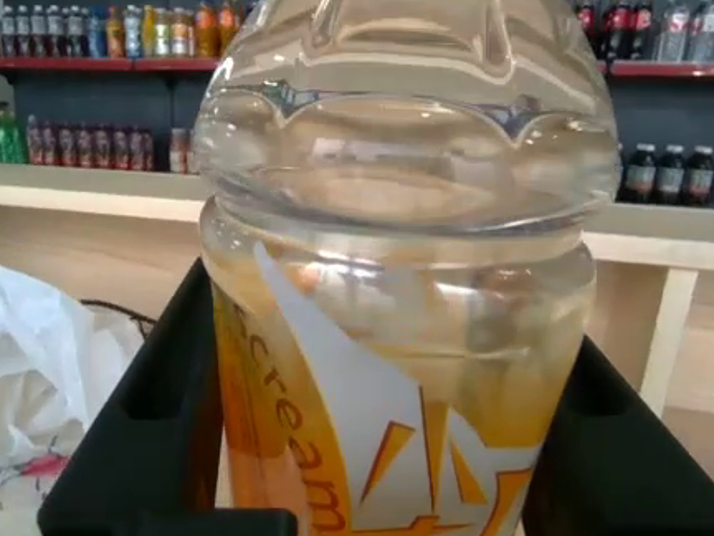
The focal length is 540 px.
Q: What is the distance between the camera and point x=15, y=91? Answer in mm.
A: 1967 millimetres
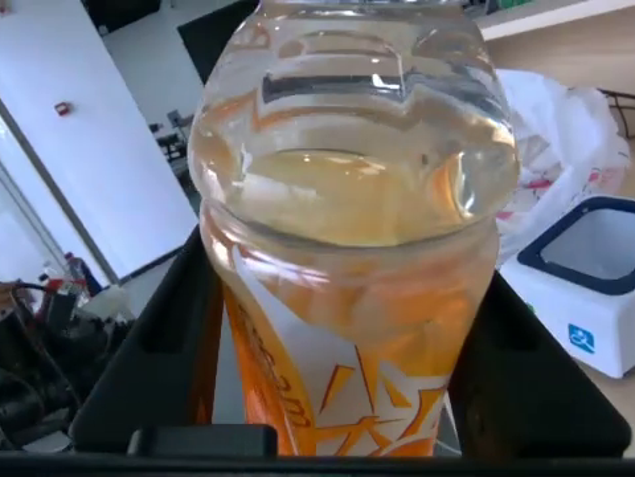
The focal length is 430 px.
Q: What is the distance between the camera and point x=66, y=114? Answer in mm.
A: 3235 millimetres
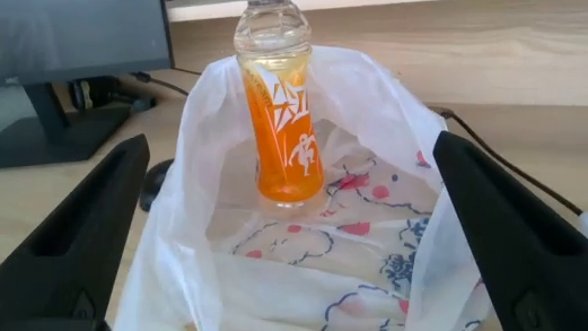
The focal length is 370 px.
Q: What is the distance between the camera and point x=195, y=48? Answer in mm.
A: 635 millimetres
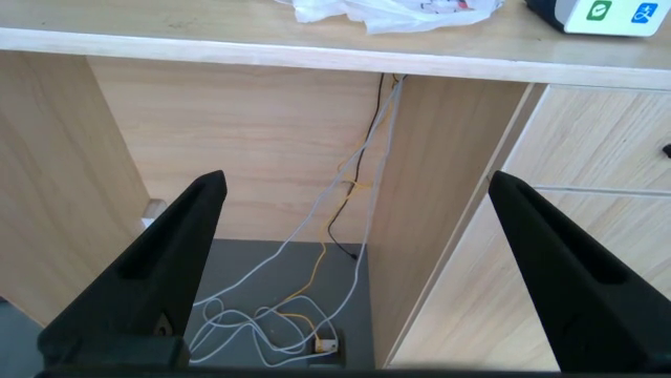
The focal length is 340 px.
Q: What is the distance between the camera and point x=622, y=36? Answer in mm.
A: 350 millimetres
